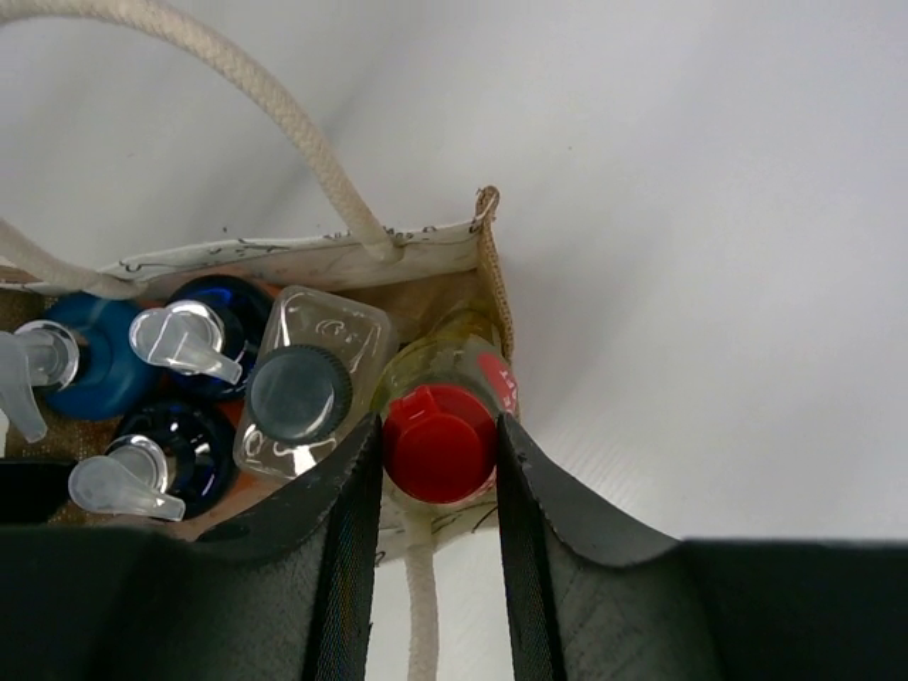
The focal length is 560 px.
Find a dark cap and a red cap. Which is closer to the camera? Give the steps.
Dark cap: at (301, 386), depth ≈ 18.9 cm
Red cap: at (440, 429), depth ≈ 12.5 cm
Compare the depths: 12.5 < 18.9
Closer: red cap
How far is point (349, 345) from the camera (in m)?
0.206
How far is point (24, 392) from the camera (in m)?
0.191
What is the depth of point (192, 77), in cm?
37.5
